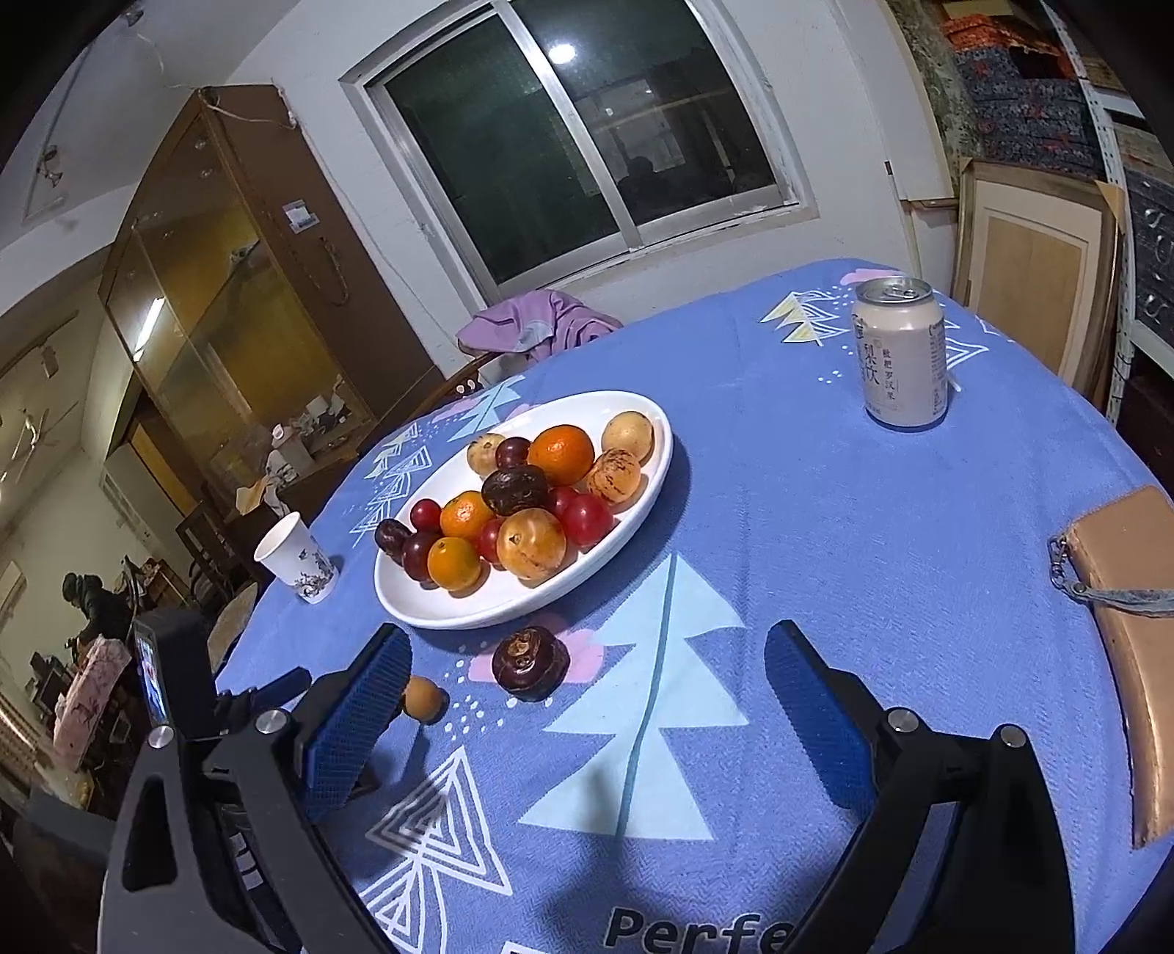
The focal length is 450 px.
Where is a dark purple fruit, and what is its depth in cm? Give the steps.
Location: (417, 544)
Opposite edges: (414, 579), (423, 531)
Size in the image = √((423 − 414)² + (579 − 531)²) = 49 px
Real size ≈ 3.6 cm
Distance = focal length × real size ÷ size in the image = 450 × 3.6 ÷ 49 = 33.1 cm
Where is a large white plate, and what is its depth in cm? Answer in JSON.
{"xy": [588, 409], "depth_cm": 40.3}
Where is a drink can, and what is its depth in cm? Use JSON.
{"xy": [899, 319], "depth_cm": 20.3}
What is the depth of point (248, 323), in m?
1.15
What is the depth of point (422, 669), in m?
0.28
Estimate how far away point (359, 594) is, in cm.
39.2
